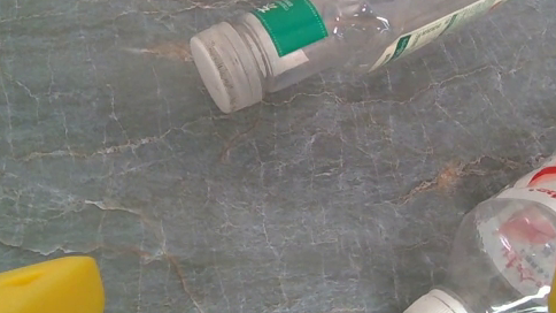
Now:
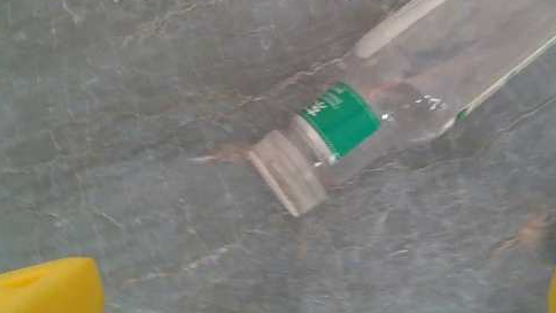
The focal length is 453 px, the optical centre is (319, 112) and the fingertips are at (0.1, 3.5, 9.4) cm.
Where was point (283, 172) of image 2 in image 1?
[223, 56]
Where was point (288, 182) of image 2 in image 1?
[227, 67]
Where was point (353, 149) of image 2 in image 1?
[298, 51]
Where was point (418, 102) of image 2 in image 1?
[365, 22]
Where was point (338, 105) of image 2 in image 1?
[289, 7]
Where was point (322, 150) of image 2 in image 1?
[267, 49]
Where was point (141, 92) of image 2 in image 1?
out of view
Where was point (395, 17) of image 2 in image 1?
out of view
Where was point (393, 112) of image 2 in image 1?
[341, 27]
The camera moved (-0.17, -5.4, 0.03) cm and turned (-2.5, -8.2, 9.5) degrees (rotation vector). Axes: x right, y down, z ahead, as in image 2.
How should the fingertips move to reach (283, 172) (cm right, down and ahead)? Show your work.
In image 1: (223, 56)
Lens distortion: small
With the camera's turn undone = (223, 56) rotated by (2.5, 8.2, -9.5) degrees = (279, 48)
Disparity in y = 48 − 172 = -124 px
Pixels from centre = 48 − 112 = -64 px
Depth = (focal length × move down − pixels from centre × move ahead) ÷ disparity = (453 × (-5.4) − (-64) × 0.03) ÷ (-124) = (-2446.2 − (-1.92)) ÷ (-124) = -2444.28 ÷ (-124) = 19.7 cm
Right of the camera = (x − centre x) × depth ÷ focal length = (283 − 319) × 19.7 ÷ 453 = -1.6 cm
Down from the camera = (y − centre y) × depth ÷ focal length = (172 − 112) × 19.7 ÷ 453 = 2.6 cm
Offset = (right, down, depth) − fingertips = (-1.6, 2.6, 19.7) − (0.1, 3.5, 9.4) = (-1.7, -0.9, 10.3) cm
Between the fingers? no
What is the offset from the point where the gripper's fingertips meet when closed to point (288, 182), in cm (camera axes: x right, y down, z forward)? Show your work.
In image 1: (227, 67)
Lens distortion: small
With the camera's turn undone = (227, 67) rotated by (2.5, 8.2, -9.5) degrees = (285, 58)
Disparity in y = 58 − 182 = -124 px
Pixels from centre = 58 − 112 = -54 px
Depth = (focal length × move down − pixels from centre × move ahead) ÷ disparity = (453 × (-5.4) − (-54) × 0.03) ÷ (-124) = (-2446.2 − (-1.62)) ÷ (-124) = -2444.58 ÷ (-124) = 19.7 cm
Right of the camera = (x − centre x) × depth ÷ focal length = (288 − 319) × 19.7 ÷ 453 = -1.3 cm
Down from the camera = (y − centre y) × depth ÷ focal length = (182 − 112) × 19.7 ÷ 453 = 3.0 cm
Offset = (right, down, depth) − fingertips = (-1.3, 3.0, 19.7) − (0.1, 3.5, 9.4) = (-1.4, -0.5, 10.3) cm
Between the fingers? no
